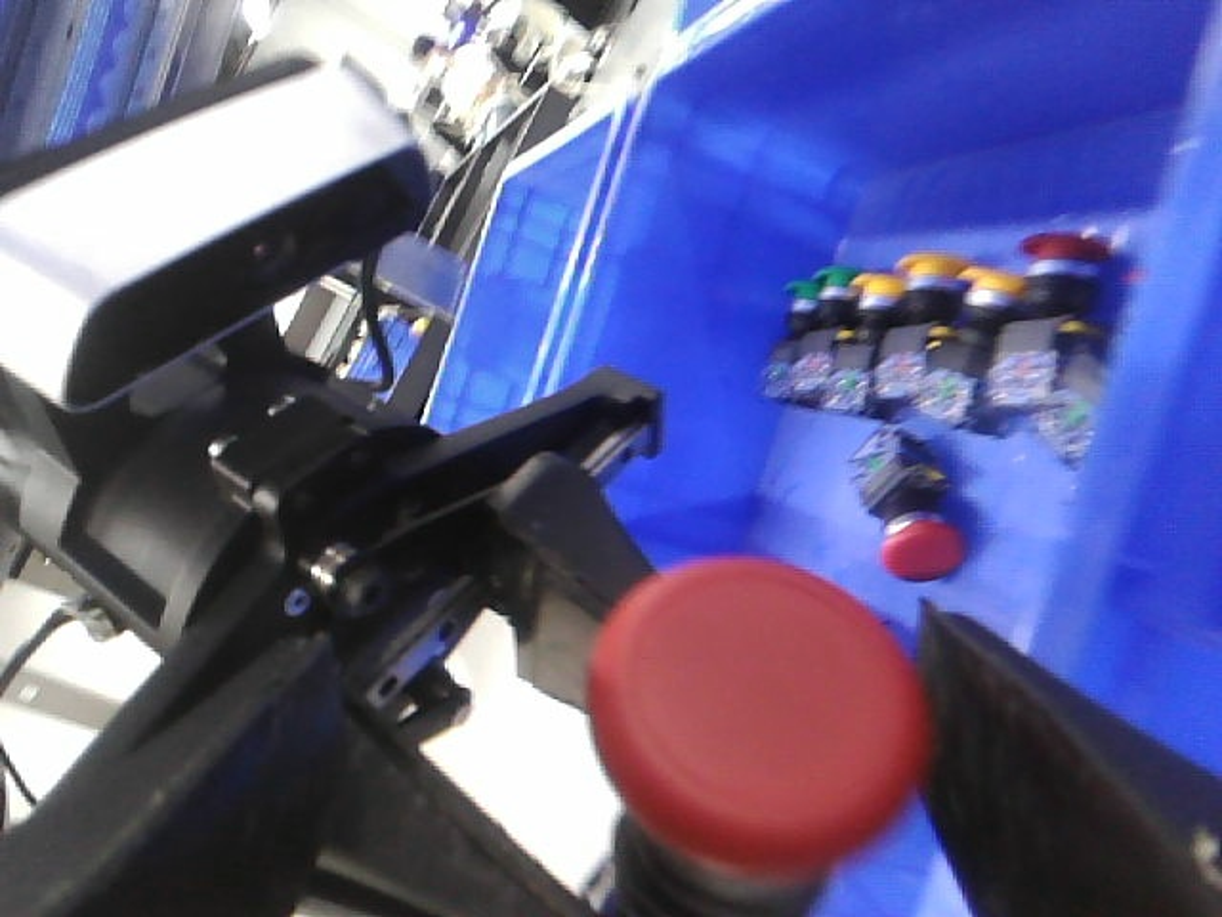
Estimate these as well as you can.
Prompt: what depth is the blue crate located at (821, 132) at
Response: 56 centimeters

Prompt: Jaw opening for the red button located at (760, 717)?
Response: 4 centimeters

Prompt: What's the distance to the red button located at (760, 717) from the camera position?
Response: 10 centimeters

